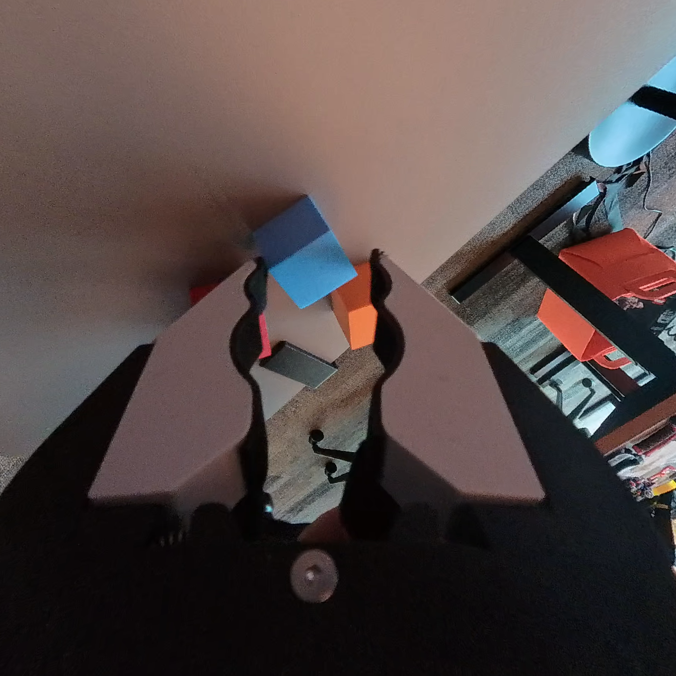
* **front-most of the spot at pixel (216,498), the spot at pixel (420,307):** The spot at pixel (216,498).
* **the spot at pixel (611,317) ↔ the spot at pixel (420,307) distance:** 123.9 cm.
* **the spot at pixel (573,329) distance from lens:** 157.5 cm.
